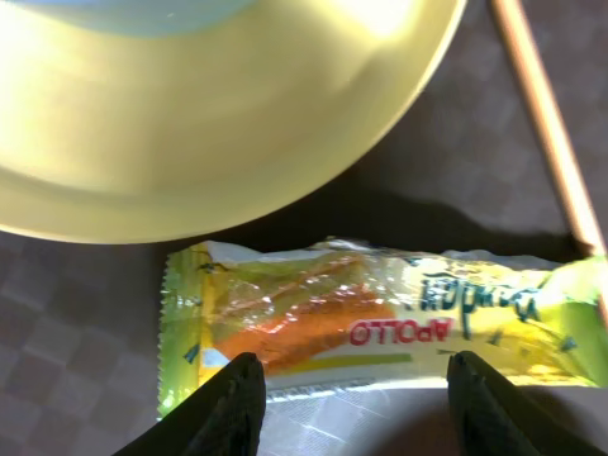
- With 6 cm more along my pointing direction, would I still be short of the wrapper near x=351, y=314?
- No.
